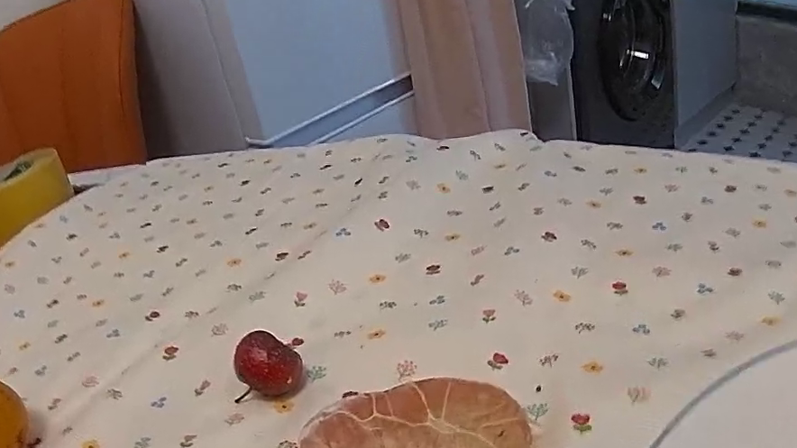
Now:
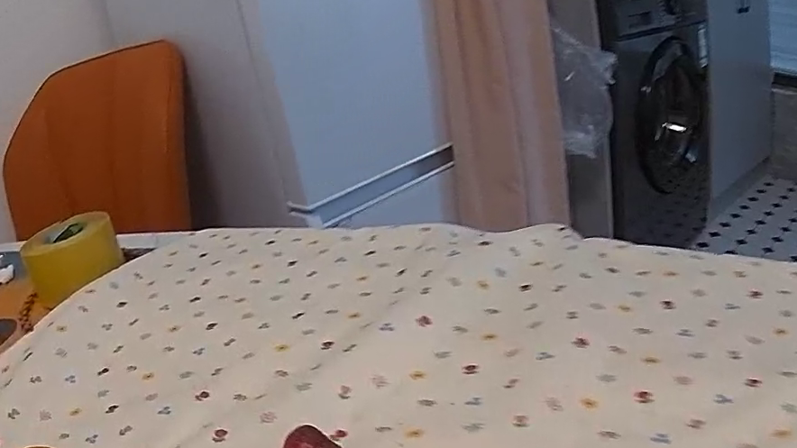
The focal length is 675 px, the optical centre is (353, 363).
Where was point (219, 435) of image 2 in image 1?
[170, 353]
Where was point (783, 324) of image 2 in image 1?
[762, 217]
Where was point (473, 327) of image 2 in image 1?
[435, 229]
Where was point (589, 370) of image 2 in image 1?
[560, 264]
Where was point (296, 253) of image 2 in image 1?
[249, 173]
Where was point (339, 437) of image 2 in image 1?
[296, 344]
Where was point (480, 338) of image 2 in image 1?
[442, 239]
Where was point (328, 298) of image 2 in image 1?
[282, 212]
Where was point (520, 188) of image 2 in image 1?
[483, 114]
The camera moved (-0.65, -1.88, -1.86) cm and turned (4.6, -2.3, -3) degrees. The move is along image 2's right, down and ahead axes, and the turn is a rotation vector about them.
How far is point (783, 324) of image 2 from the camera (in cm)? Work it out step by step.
In image 1: (762, 217)
Lens distortion: too large to triangulate
Estimated depth ≈ 30.3 cm
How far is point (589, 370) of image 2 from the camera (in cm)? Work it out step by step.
In image 1: (560, 264)
Lens distortion: too large to triangulate
Estimated depth ≈ 30.2 cm
